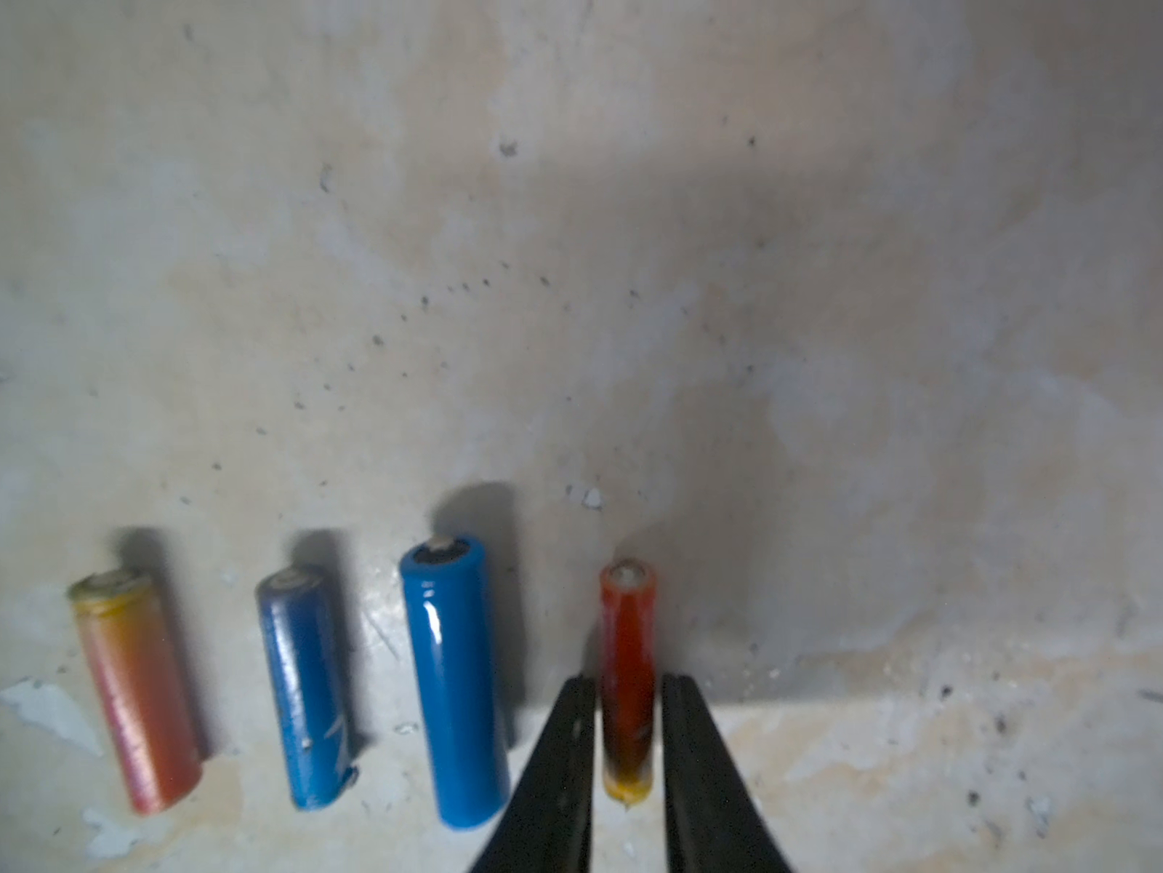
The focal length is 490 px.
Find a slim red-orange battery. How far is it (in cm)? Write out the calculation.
Position in the image: (626, 628)
Edge pixels: (628, 559), (630, 804)
Size in the image = √((630 − 628)² + (804 − 559)²) = 245 px
Physical size ≈ 4.4 cm
Distance from the camera = focal length × physical size / size in the image = 490 × 4.4 / 245 = 8.8 cm
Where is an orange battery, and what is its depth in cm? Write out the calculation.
Position in the image: (135, 687)
Edge pixels: (107, 573), (175, 804)
Size in the image = √((175 − 107)² + (804 − 573)²) = 241 px
Physical size ≈ 4.3 cm
Distance from the camera = focal length × physical size / size in the image = 490 × 4.3 / 241 = 8.7 cm
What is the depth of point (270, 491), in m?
0.086
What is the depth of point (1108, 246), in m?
0.083
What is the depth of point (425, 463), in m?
0.086
